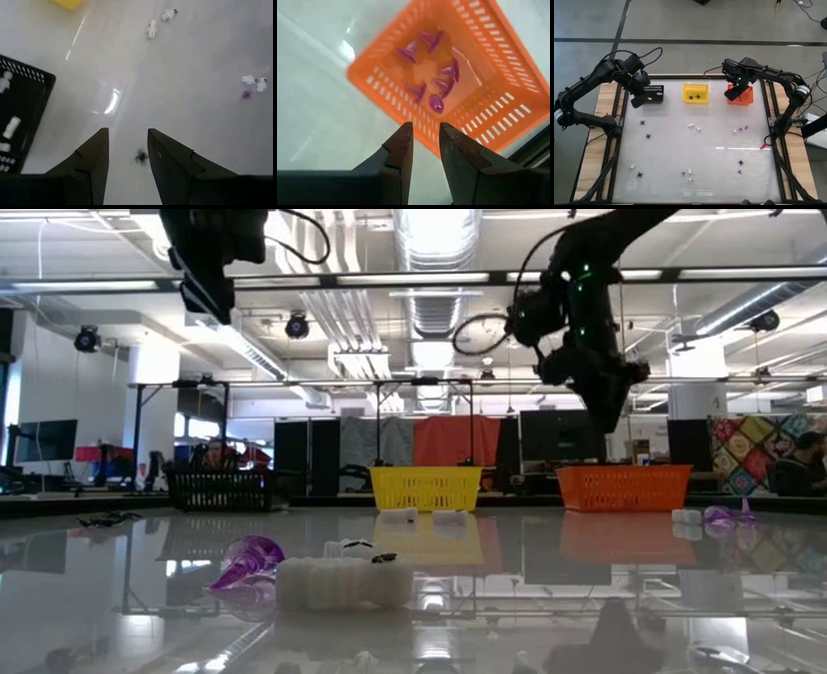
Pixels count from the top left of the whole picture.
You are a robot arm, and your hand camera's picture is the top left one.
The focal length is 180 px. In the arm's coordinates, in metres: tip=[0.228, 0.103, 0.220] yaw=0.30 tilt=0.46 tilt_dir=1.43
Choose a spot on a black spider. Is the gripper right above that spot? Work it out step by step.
Black spider: at (141, 156)
Where the gripper would land: (92, 123)
Gap right in the image ~ 0.096 m
Gap up in the image ~ -0.064 m
Image right, in the arm's axes = (cos(yaw), sin(yaw)) = (cos(0.30), sin(0.30)) = (0.955, 0.296)
Image up, in the arm's axes = (-sin(yaw), cos(yaw)) = (-0.296, 0.955)
Move = gap right * image right + gap up * image up = 0.096 * (0.955, 0.296) + (-0.064) * (-0.296, 0.955) = (0.111, -0.033) m
New position = tip + move = (0.228, 0.103) + (0.111, -0.033) = (0.339, 0.070) m
Length of the move = sqrt(0.111**2 + (-0.033)**2) = 0.116 m
Lined up (within 0.02 m)? 0.116 >= 0.02, so no
